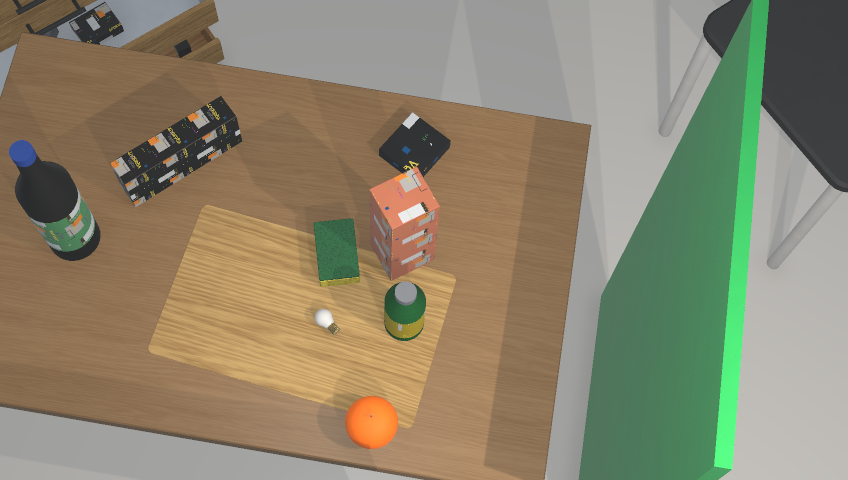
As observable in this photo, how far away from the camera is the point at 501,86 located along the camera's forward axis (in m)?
2.890

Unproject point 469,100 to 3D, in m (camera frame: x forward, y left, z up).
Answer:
(2.875, -0.103, 0.316)

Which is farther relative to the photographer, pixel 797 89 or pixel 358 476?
pixel 358 476

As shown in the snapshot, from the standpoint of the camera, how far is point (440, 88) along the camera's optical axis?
288.3cm

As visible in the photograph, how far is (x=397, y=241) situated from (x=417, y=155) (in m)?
0.231

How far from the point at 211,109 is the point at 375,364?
1.462 ft

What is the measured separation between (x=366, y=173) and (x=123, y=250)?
38.0 cm

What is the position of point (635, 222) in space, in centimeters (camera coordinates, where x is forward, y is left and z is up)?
(278.0, -46.3, 3.8)

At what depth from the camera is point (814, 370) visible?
2672 mm

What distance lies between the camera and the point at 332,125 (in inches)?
77.23

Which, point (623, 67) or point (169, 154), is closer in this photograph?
point (169, 154)

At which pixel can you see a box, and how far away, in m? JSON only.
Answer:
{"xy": [414, 146], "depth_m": 1.924}

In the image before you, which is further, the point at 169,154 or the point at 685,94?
the point at 685,94

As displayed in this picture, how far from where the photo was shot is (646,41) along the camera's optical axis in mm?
2944

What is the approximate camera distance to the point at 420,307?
175.0cm

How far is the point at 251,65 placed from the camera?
2.889 m

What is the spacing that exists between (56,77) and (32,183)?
371mm

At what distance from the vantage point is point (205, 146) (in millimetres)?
1883
